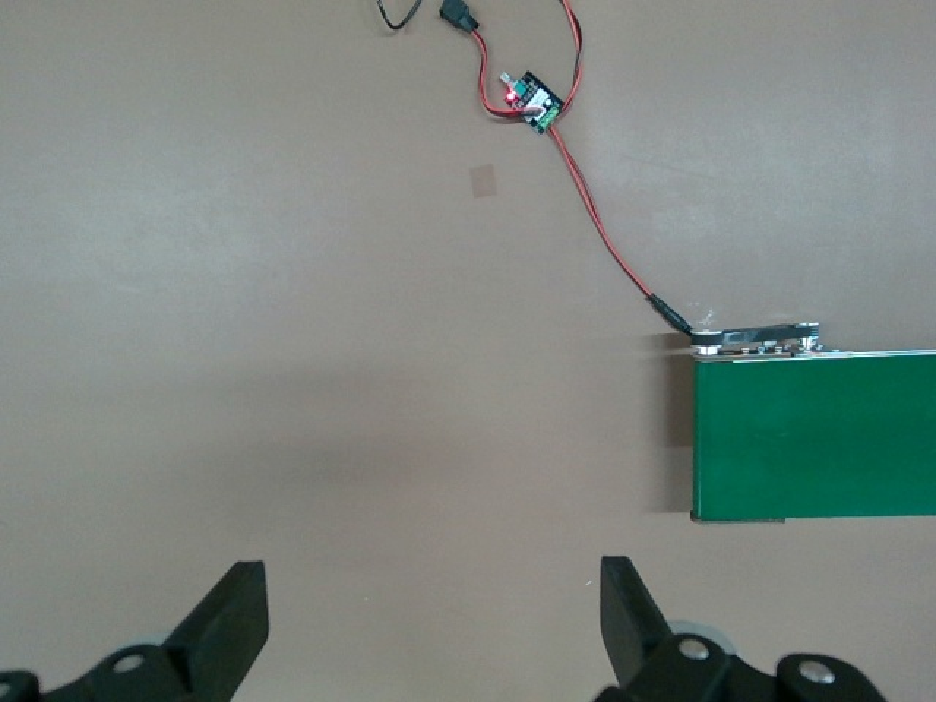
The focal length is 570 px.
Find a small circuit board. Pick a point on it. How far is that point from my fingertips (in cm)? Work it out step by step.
Where the fingertips would meet: pixel (437, 571), depth ~ 16.4 cm
Small circuit board: pixel (528, 91), depth ~ 53.4 cm
Ahead = object depth - fingertip depth = 53.4 - 16.4 = 37.0 cm
Right of the fingertips ~ 6.3 cm
Down from the fingertips ~ -31.4 cm
Straight-line distance = sqrt(ahead**2 + right**2 + down**2) = sqrt(37.0**2 + 6.3**2 + (-31.4)**2) = 48.9 cm
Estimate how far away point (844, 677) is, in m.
0.09
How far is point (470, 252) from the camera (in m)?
0.57
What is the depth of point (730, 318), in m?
0.56
